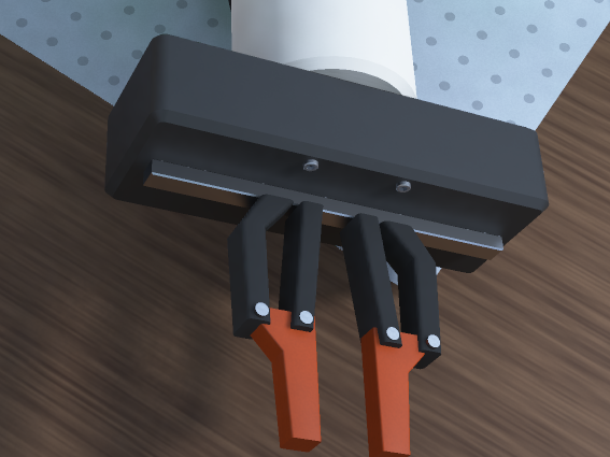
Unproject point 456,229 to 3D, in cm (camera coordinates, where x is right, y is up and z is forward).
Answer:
(5.3, 0.0, 45.2)

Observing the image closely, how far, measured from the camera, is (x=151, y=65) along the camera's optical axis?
1.325 feet

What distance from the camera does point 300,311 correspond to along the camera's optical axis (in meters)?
0.401

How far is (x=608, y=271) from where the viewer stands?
0.522 meters

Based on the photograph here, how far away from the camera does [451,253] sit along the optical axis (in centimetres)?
46.9

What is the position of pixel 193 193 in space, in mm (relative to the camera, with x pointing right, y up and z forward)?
(-36, 12, 417)

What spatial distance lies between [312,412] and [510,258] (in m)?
0.161

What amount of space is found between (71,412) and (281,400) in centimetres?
11.5

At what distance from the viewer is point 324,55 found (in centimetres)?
43.0

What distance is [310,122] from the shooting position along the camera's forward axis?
0.416 metres

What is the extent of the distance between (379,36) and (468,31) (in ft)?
0.446

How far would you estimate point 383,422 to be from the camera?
1.304ft

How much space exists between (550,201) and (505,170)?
96 millimetres

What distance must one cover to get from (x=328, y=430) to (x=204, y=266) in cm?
8.1

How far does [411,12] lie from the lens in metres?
0.569

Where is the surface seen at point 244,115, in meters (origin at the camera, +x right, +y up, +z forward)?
(-0.019, 0.036, 0.405)

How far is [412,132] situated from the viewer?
1.423ft
